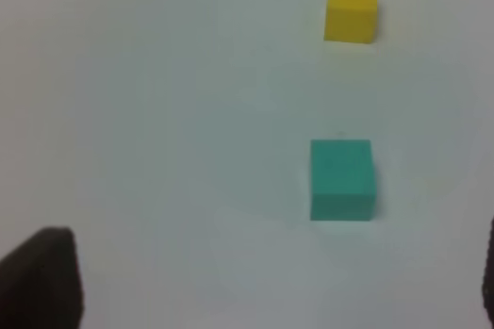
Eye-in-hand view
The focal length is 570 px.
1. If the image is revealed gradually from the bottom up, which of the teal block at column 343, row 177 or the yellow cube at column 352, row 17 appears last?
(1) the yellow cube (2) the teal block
(1)
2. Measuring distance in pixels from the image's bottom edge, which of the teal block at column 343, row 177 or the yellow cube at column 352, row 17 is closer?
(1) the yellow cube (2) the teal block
(2)
